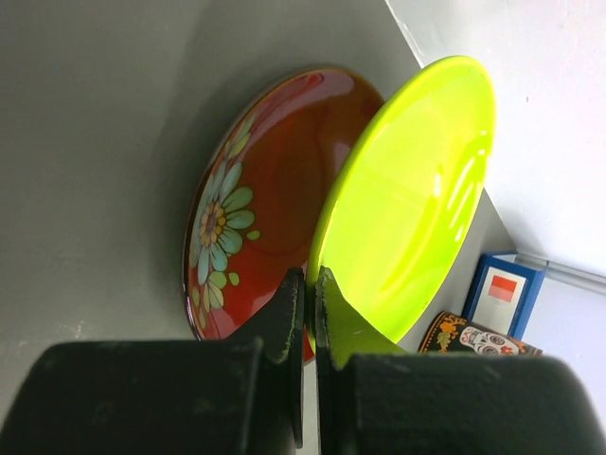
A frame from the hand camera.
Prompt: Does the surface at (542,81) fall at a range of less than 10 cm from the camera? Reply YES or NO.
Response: NO

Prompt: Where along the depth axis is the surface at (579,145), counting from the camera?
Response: about 28.6 cm

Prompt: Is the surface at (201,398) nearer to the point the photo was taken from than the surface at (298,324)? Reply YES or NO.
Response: YES

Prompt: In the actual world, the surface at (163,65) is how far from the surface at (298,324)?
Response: about 9.8 cm

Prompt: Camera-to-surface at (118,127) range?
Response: about 12.0 cm

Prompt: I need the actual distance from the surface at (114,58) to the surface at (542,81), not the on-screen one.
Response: about 24.2 cm

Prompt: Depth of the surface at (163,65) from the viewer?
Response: about 12.5 cm

